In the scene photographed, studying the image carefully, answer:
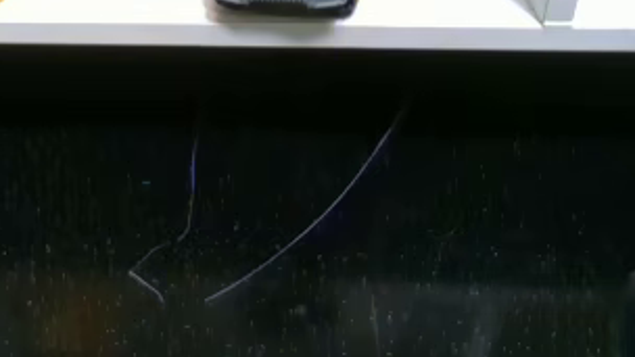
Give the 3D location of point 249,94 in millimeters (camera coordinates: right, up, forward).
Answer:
(-43, 53, 423)

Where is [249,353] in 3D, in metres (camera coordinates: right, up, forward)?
(-0.027, -0.069, 0.275)

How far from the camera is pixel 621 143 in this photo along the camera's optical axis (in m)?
0.396

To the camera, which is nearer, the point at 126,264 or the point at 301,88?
the point at 126,264

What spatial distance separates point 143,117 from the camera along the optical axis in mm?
400

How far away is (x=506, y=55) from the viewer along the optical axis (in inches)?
18.17

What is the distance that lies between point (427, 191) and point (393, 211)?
0.081ft

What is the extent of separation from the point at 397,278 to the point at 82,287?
13.9 cm

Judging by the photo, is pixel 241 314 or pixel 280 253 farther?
pixel 280 253

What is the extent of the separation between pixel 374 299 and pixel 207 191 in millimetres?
105

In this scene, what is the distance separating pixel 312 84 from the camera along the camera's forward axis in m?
0.437

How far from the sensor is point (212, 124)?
1.299 feet

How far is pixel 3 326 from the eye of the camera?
0.909 feet

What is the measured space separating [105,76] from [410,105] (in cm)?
20.0

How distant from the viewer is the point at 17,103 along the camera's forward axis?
16.09 inches

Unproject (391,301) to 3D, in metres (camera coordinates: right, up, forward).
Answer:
(0.031, -0.051, 0.299)

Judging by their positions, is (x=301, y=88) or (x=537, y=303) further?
(x=301, y=88)

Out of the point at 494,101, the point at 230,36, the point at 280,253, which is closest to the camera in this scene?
the point at 230,36

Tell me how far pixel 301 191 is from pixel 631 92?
0.228 m

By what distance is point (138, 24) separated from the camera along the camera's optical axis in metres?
0.286

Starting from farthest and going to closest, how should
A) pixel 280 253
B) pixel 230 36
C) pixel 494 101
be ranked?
pixel 494 101 > pixel 280 253 > pixel 230 36

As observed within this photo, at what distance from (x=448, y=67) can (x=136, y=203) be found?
23.0 cm

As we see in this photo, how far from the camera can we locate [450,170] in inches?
14.61
